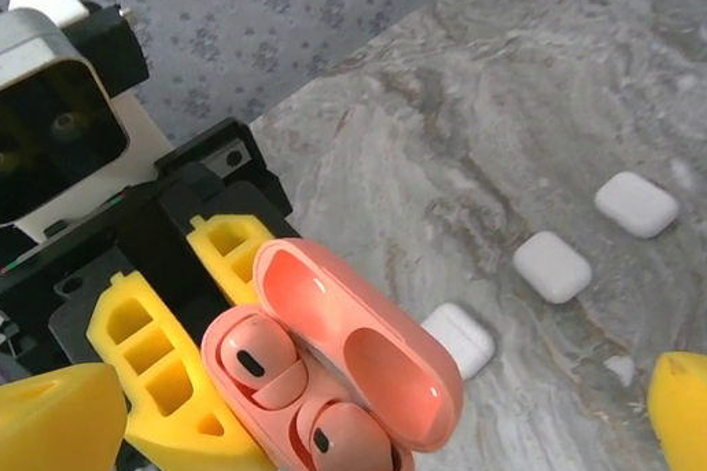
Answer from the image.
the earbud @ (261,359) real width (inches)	0.6
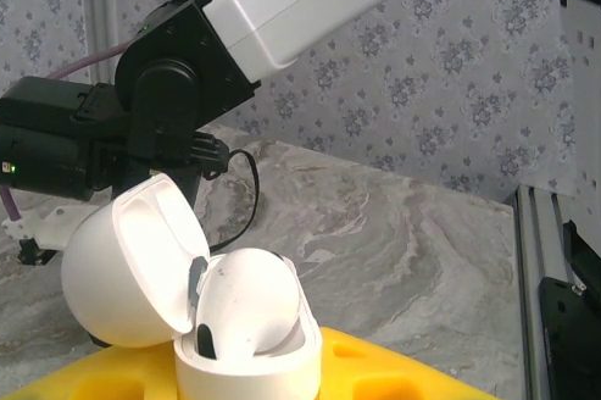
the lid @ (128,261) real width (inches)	1.0
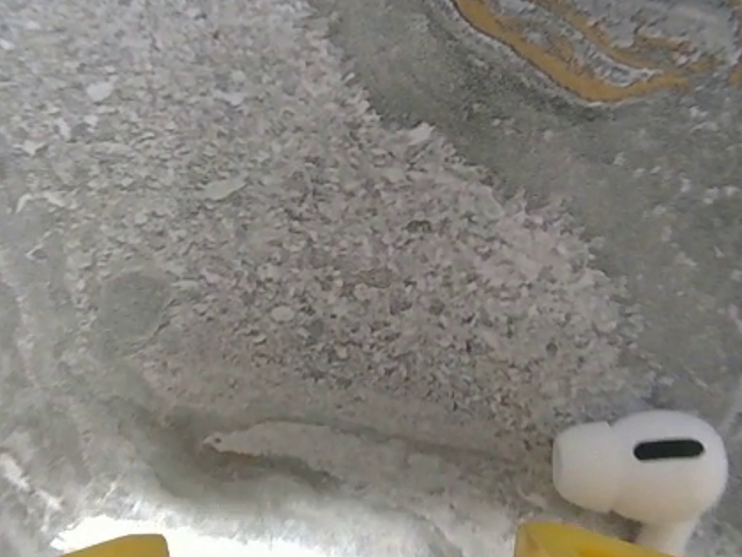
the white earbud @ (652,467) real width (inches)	0.9
